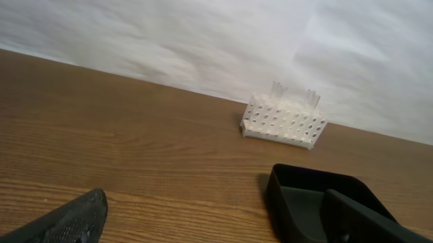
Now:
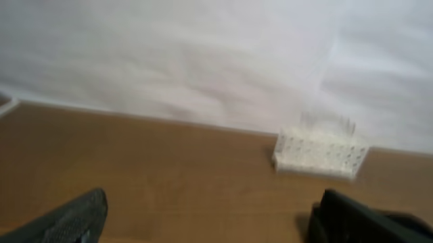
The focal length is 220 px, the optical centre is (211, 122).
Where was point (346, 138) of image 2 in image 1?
[309, 110]
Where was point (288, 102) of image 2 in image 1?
[261, 72]
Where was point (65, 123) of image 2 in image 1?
[16, 71]
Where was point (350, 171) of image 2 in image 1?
[309, 140]
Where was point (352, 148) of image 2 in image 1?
[314, 119]
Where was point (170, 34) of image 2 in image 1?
out of view
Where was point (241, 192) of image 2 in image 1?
[208, 153]
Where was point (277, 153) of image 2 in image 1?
[245, 120]
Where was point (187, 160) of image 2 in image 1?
[156, 120]
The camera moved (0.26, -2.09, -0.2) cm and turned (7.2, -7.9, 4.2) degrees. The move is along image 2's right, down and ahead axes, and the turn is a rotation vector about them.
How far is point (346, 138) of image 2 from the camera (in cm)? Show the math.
Same point in image 1: (309, 110)
Lens distortion: small
Without the rotation = (309, 110) rotated by (-7.2, 7.9, -4.2) degrees = (348, 129)
Disparity in y = 129 - 138 = -9 px, too small to triangulate
Estimated depth ≈ 46.8 cm
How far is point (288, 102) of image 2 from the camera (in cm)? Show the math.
Same point in image 1: (261, 72)
Lens distortion: small
Without the rotation = (261, 72) rotated by (-7.2, 7.9, -4.2) degrees = (290, 94)
Disparity in y = 94 - 102 = -8 px, too small to triangulate
Estimated depth ≈ 61.0 cm
